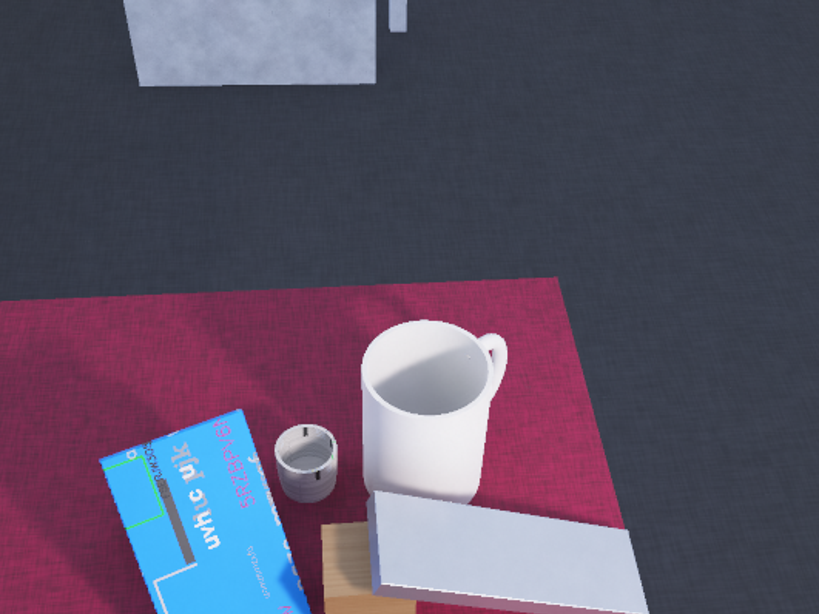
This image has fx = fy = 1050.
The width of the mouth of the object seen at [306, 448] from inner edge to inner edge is 34 mm.
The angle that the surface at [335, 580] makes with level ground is 0 degrees.
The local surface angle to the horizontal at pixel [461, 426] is 90 degrees.
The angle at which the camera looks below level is 46 degrees.
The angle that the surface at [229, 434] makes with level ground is 48 degrees.
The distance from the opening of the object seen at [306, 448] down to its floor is 30 mm.
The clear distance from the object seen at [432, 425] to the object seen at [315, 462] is 17 mm.
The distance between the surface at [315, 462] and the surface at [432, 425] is 128 mm.
